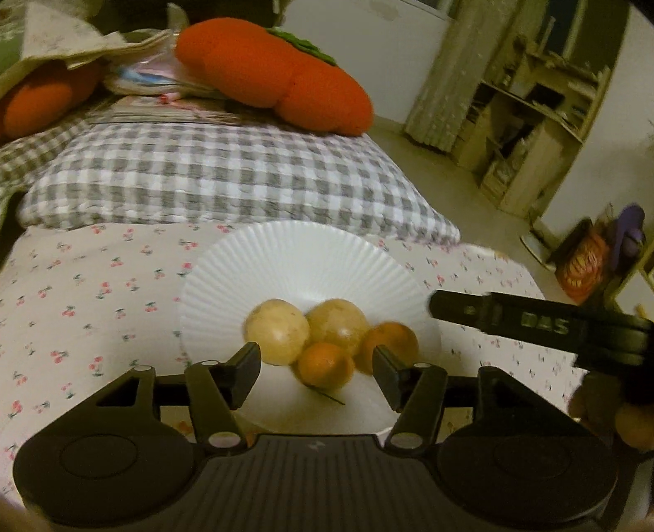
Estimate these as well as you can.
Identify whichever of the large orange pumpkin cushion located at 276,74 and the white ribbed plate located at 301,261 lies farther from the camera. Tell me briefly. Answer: The large orange pumpkin cushion is the farther one.
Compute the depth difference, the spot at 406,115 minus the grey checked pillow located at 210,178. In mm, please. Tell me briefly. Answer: 1822 millimeters behind.
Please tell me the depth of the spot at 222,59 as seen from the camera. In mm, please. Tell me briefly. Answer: About 324 millimeters.
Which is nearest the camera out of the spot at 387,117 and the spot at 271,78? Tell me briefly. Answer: The nearer one is the spot at 271,78.
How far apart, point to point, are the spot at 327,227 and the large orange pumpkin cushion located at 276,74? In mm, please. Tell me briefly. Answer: Around 228 millimeters.
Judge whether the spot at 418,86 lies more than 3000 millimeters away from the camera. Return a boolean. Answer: False
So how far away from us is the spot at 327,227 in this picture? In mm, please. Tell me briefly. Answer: It's roughly 307 millimeters from the lens.
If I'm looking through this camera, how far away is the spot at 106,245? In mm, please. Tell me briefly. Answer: About 260 millimeters.
